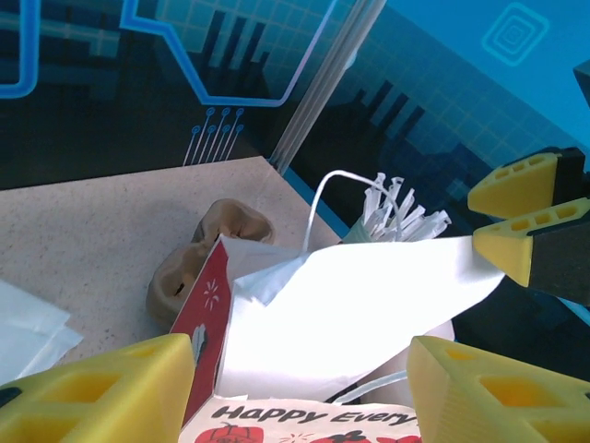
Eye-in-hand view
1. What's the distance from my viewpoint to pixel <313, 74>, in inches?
30.4 in
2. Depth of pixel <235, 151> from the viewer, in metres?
0.798 m
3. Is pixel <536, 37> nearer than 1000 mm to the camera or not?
yep
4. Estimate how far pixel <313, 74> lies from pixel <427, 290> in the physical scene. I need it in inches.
25.7 in
